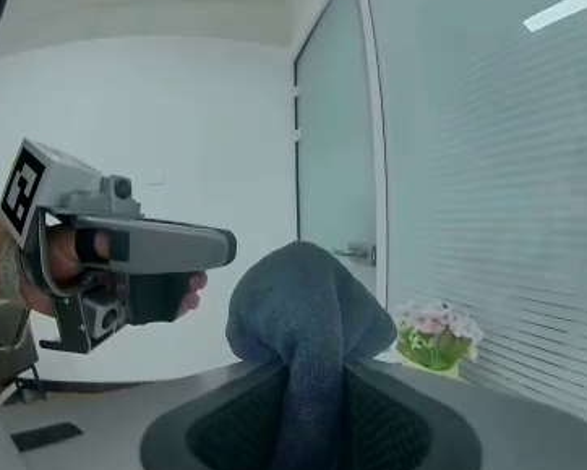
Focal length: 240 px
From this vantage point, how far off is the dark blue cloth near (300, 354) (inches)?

Roughly 3.8in.

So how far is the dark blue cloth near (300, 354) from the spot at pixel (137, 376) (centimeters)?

Roughly 186.4cm.

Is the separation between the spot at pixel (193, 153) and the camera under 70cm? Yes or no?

No.

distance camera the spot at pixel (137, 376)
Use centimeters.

Roughly 135.8cm.

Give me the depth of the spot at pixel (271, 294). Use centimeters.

Roughly 11.1cm.

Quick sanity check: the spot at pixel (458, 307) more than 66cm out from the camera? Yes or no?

No.

